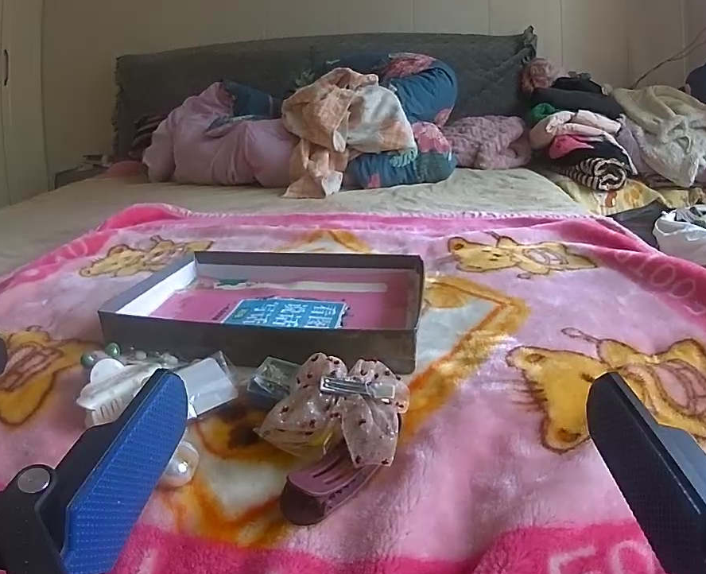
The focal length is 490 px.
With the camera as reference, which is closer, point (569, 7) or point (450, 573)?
point (450, 573)

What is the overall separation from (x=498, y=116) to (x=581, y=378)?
5.895 feet

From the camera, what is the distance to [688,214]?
1.392 metres

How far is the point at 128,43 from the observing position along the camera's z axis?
238.2 cm

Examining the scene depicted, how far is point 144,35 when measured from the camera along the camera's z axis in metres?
2.361

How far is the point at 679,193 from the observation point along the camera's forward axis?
58.95 inches

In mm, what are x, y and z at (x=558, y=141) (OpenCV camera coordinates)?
(766, -537, 1654)

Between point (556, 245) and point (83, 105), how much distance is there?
9.431ft

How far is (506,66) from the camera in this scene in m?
2.024

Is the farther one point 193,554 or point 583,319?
point 583,319

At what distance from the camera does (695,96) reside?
163.0cm

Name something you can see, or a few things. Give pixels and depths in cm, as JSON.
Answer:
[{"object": "maroon hair clip", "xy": [328, 486], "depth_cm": 26.2}, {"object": "bow", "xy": [340, 407], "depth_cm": 30.2}]

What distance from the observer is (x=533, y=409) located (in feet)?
1.058

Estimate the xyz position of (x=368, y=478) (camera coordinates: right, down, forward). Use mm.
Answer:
(8, 118, 285)

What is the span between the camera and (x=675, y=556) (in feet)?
0.204

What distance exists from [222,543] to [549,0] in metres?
2.672

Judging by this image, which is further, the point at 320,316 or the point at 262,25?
the point at 262,25

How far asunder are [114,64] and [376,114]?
6.503ft
